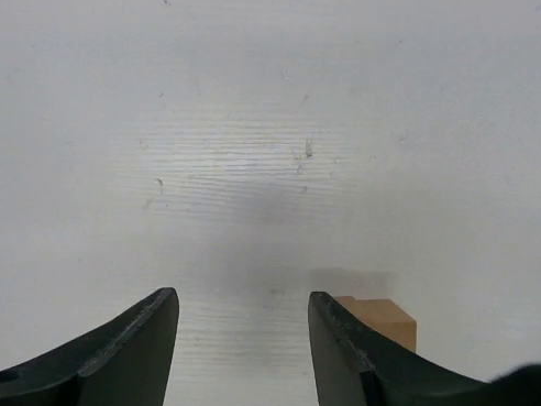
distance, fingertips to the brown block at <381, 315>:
13 cm
